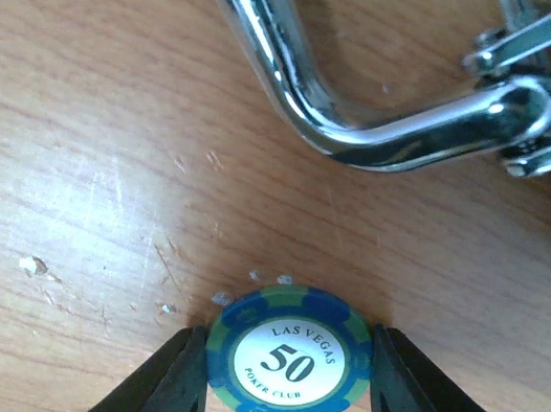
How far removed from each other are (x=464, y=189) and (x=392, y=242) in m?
0.02

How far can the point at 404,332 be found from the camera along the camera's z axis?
0.309 ft

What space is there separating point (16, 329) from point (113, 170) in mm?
48

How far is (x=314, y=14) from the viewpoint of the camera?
0.230 ft

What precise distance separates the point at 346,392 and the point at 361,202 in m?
0.04

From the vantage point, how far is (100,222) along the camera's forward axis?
0.09 metres

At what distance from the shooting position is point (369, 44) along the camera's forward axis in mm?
72

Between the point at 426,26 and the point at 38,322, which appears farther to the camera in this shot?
the point at 38,322

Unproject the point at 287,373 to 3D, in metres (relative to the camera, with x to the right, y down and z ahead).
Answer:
(0.003, 0.037, 0.091)

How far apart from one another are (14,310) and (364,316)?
0.263 feet

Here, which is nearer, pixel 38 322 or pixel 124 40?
pixel 124 40

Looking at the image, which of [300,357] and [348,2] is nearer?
[348,2]

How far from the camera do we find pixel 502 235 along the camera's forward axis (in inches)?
3.34

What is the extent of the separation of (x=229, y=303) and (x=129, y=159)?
0.125 feet

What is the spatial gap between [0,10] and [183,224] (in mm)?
50

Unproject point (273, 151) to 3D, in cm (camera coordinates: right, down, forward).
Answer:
(0.0, -1.1, 7.9)

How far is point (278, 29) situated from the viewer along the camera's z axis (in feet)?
0.21

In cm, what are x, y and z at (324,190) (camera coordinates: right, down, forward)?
(1.0, -0.3, 8.2)

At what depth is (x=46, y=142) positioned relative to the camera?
8.0 centimetres

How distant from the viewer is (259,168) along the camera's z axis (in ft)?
0.27

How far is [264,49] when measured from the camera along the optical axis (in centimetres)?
6.3
